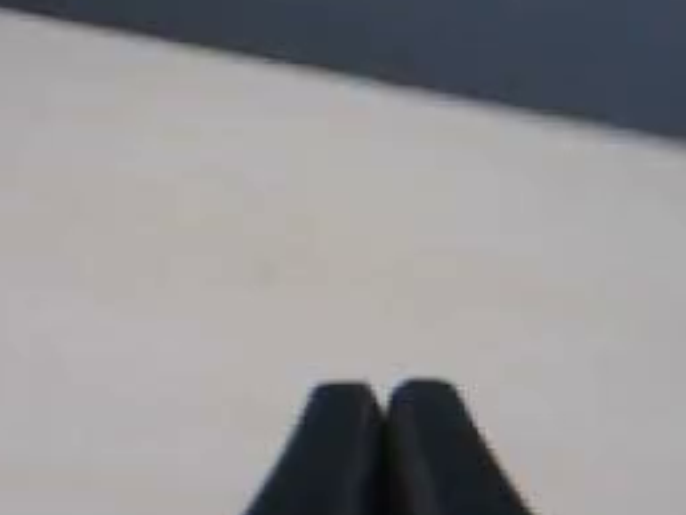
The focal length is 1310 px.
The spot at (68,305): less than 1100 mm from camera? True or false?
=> True.
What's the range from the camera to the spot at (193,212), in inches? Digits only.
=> 22.6
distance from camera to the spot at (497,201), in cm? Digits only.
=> 64.2
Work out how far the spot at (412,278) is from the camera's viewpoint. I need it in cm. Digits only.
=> 56.1
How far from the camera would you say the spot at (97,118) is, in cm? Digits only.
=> 63.5
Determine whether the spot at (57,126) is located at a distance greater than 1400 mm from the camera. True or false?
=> False.
